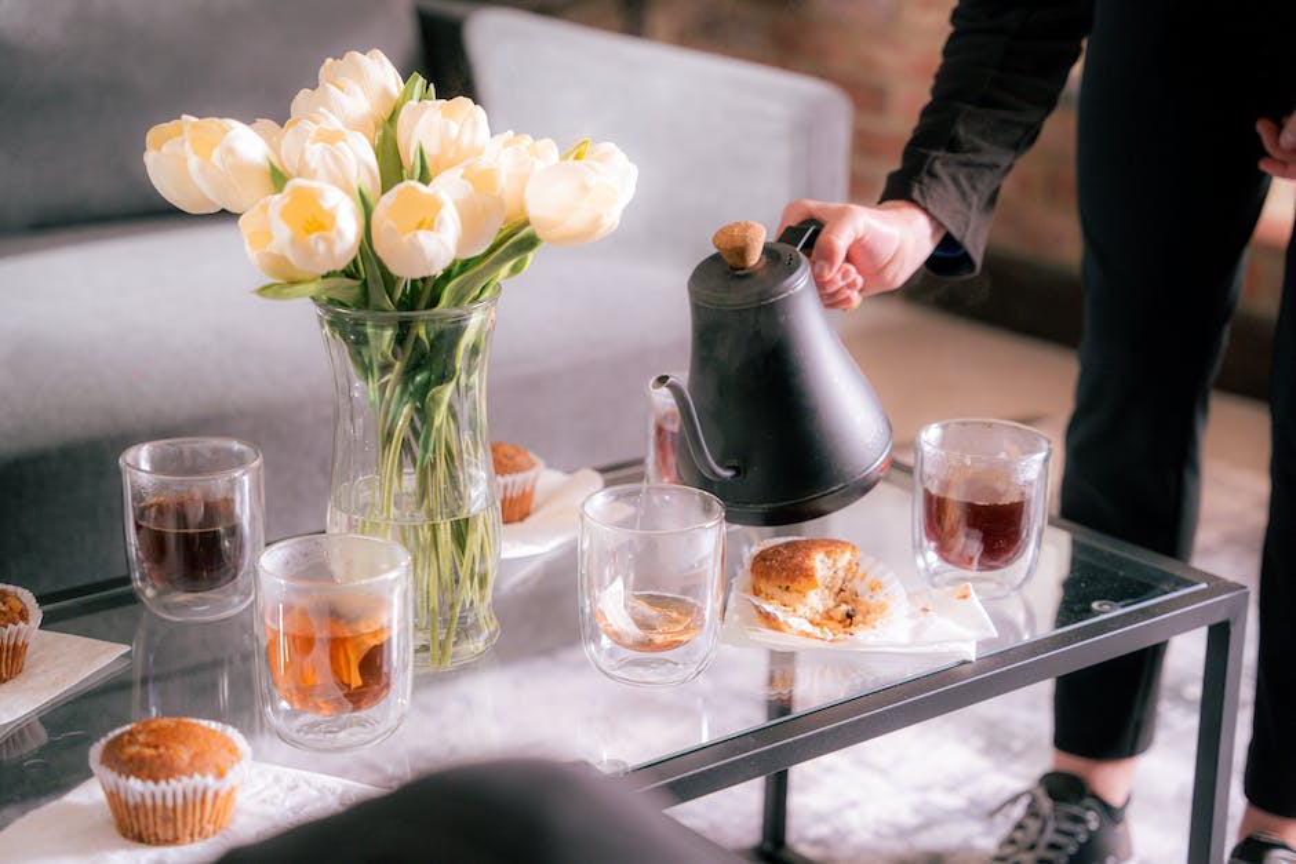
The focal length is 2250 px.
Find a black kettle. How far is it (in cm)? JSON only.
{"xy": [774, 386], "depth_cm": 149.8}
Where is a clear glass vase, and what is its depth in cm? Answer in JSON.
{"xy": [419, 460], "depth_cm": 140.2}
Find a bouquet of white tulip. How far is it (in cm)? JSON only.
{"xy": [388, 287], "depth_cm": 137.3}
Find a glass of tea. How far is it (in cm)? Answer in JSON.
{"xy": [334, 638], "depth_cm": 132.5}
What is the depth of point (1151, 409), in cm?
192.3
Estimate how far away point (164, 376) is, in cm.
209.1
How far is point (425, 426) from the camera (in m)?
1.39
